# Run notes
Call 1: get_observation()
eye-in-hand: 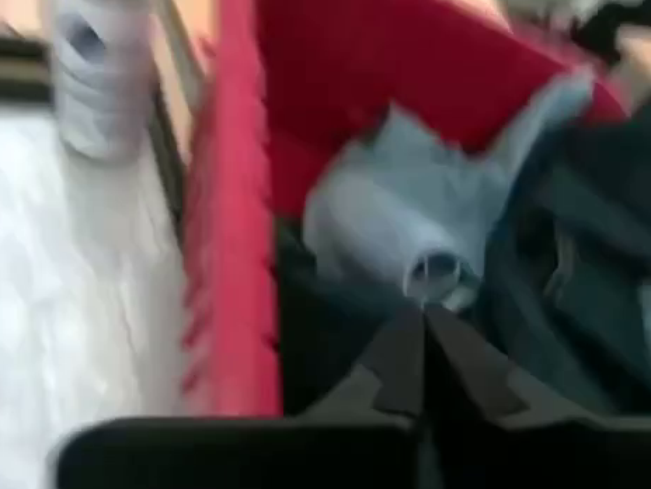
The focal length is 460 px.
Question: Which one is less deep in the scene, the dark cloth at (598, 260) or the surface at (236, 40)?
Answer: the surface at (236, 40)

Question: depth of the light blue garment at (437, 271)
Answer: approximately 297 mm

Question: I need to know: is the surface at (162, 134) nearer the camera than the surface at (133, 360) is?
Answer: no

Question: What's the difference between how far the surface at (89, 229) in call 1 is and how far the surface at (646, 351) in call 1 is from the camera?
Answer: approximately 105 mm

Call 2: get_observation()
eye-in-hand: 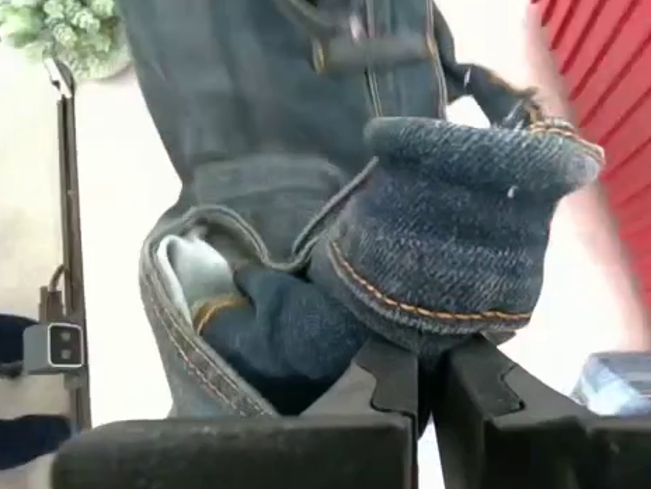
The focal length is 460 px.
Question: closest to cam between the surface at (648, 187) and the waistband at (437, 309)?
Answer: the waistband at (437, 309)

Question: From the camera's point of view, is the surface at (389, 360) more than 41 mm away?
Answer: yes

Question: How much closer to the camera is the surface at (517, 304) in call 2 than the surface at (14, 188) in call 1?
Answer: 310 mm

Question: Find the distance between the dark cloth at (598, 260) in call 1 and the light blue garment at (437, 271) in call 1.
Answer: approximately 142 mm

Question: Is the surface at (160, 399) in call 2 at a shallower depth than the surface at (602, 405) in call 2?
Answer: no

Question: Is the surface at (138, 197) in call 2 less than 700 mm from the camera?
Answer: yes

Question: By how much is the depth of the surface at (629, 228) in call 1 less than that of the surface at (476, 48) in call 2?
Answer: 186 mm

